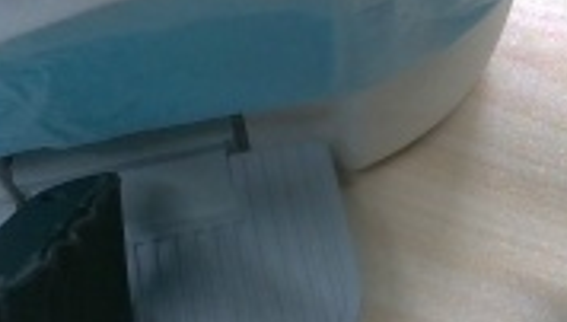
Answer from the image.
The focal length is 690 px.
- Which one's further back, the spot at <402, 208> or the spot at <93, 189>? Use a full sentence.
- Of the spot at <402, 208> and the spot at <93, 189>, the more remote from the camera is the spot at <402, 208>.
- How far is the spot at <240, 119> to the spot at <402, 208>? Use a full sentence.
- A string stretched from the spot at <240, 119> to the spot at <402, 208> would measure 3.9 cm.
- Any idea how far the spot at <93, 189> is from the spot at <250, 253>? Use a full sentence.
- As the crow flies, the spot at <93, 189> to the spot at <250, 253> is 2.4 cm.
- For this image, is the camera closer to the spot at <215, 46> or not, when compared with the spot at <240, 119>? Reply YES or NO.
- YES
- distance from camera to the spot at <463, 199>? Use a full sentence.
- The z-distance from the camera to the spot at <463, 199> is 12.7 cm.
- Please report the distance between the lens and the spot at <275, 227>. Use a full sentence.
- Looking through the camera, the spot at <275, 227> is about 10.1 cm away.
